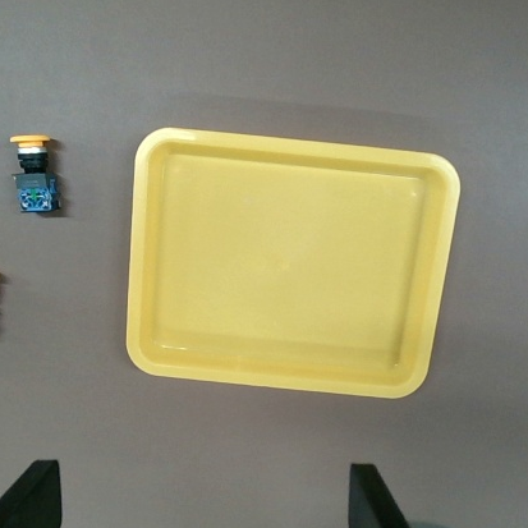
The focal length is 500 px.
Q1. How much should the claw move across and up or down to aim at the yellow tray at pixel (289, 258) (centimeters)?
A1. Just 6.5 cm to the right and 5.6 cm up.

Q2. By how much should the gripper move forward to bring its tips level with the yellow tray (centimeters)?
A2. Approx. 39.1 cm.

